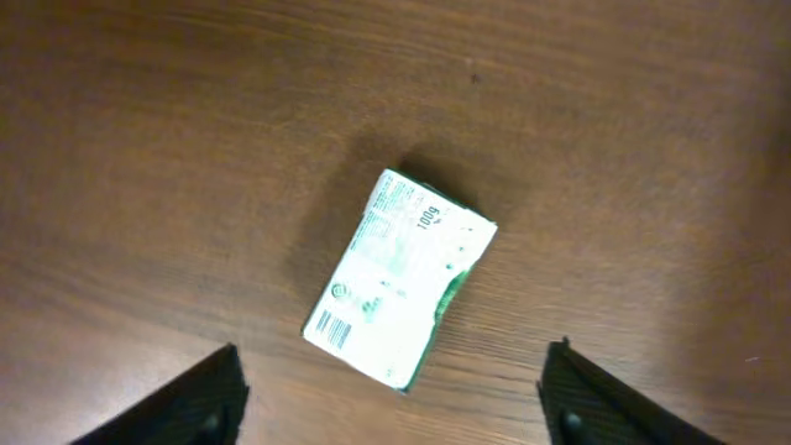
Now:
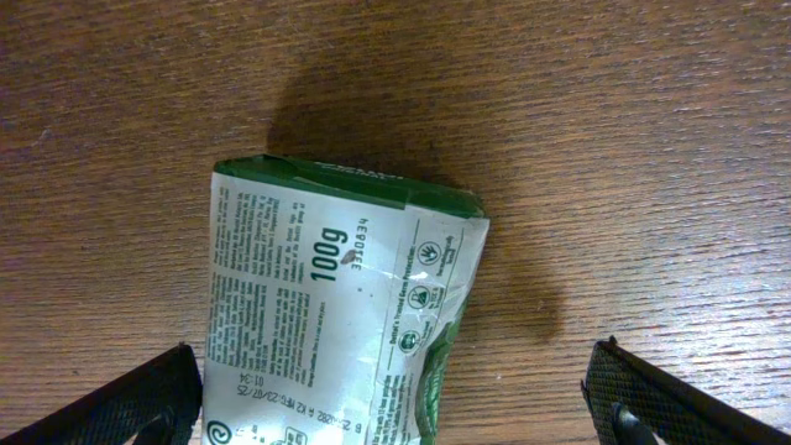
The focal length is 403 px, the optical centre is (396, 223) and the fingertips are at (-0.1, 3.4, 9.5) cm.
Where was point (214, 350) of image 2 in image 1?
[355, 246]
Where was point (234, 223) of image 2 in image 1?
[390, 192]
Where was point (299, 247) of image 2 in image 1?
[416, 211]
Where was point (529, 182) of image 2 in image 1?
[515, 224]
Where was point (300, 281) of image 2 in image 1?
[411, 225]
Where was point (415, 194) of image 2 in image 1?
[470, 207]
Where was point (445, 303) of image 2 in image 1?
[469, 256]
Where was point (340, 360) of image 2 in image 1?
[416, 265]
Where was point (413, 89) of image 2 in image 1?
[475, 166]
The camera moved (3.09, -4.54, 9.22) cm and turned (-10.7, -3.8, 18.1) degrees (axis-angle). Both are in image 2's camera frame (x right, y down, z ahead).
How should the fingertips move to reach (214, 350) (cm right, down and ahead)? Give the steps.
In image 1: (355, 246)
Lens distortion: small
With the camera's turn undone = (355, 246) rotated by (10.7, 3.8, -18.1) degrees = (379, 179)
Shift in y = 179 − 350 = -171 px
Pixels from centre = 179 − 223 = -44 px
Depth = (focal length × move down − pixels from centre × move ahead) / shift = (403 × (-4.54) − (-44) × 9.22) / (-171) = (-1829.62 − (-405.68)) / (-171) = -1423.94 / (-171) = 8.3 cm
Right of the camera = (x − centre x) × depth / focal length = (214 − 396) × 8.3 / 403 = -3.7 cm
Down from the camera = (y − centre y) × depth / focal length = (350 − 223) × 8.3 / 403 = 2.6 cm
From the fingertips = (right, down, depth) − fingertips = (-3.7, 2.6, 8.3) − (-0.1, 3.4, 9.5) = (-3.6, -0.8, -1.2) cm
Would the fingertips close on that exact spot? maybe
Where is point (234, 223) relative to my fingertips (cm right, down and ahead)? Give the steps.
In image 1: (390, 192)
Lens distortion: small
With the camera's turn undone = (390, 192) rotated by (10.7, 3.8, -18.1) degrees = (395, 115)
Shift in x = 395 − 234 = 161 px
Pixels from centre = 395 − 396 = -1 px
Depth = (focal length × move right − pixels from centre × move ahead) / shift = (403 × 3.09 − (-1) × 9.22) / 161 = (1245.27 − (-9.22)) / 161 = 1254.49 / 161 = 7.8 cm
Right of the camera = (x − centre x) × depth / focal length = (234 − 396) × 7.8 / 403 = -3.1 cm
Down from the camera = (y − centre y) × depth / focal length = (223 − 223) × 7.8 / 403 = 0.0 cm
From the fingertips = (right, down, depth) − fingertips = (-3.1, 0.0, 7.8) − (-0.1, 3.4, 9.5) = (-3.0, -3.4, -1.7) cm
Would the fingertips close on that exact spot? no
